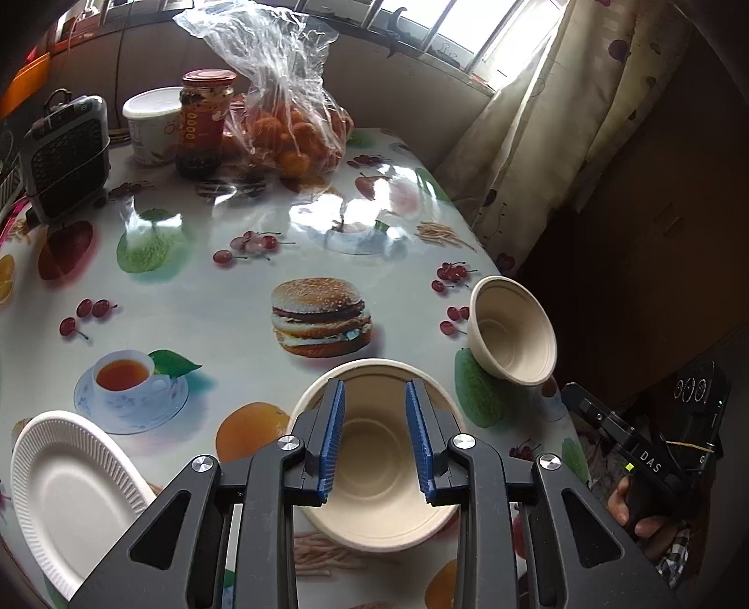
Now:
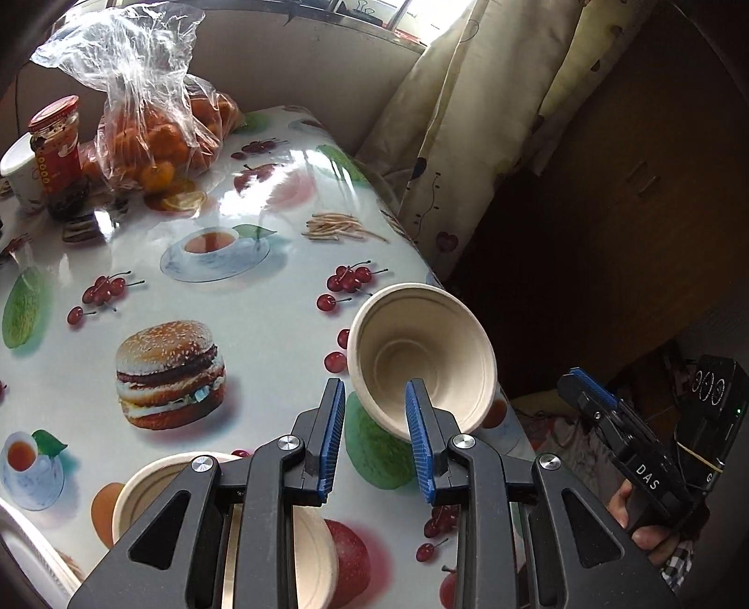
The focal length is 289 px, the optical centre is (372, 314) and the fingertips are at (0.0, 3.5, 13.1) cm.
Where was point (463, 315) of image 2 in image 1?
[536, 308]
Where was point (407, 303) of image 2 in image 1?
[499, 292]
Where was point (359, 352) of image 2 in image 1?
[476, 319]
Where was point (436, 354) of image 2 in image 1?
[513, 334]
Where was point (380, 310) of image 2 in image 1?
[483, 293]
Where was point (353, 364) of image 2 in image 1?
[474, 321]
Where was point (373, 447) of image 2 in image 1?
[472, 392]
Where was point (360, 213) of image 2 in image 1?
[453, 226]
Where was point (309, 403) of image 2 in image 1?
[431, 353]
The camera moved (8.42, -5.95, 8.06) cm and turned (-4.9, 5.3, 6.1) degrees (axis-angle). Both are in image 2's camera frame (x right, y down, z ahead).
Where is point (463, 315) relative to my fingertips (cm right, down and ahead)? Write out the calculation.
Same point in image 1: (536, 308)
Lens distortion: too large to triangulate
Estimated depth ~ 24.8 cm
Right of the camera ~ 8.0 cm
Down from the camera ~ 0.1 cm
From the fingertips = (right, down, depth) - fingertips = (8.0, 0.1, 24.8) - (0.0, 3.5, 13.1) = (8.0, -3.4, 11.7) cm
Would closing now pinch that exact spot? no
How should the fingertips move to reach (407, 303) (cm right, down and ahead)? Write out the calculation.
Same point in image 1: (499, 292)
Lens distortion: too large to triangulate
Estimated depth ~ 24.2 cm
Right of the camera = (x - centre x) * depth / focal length = (407 - 372) * 24.2 / 289 = 2.9 cm
Down from the camera = (y - centre y) * depth / focal length = (303 - 314) * 24.2 / 289 = -0.9 cm
From the fingertips = (right, down, depth) - fingertips = (2.9, -0.9, 24.2) - (0.0, 3.5, 13.1) = (2.9, -4.4, 11.1) cm
Would closing now pinch that exact spot? no
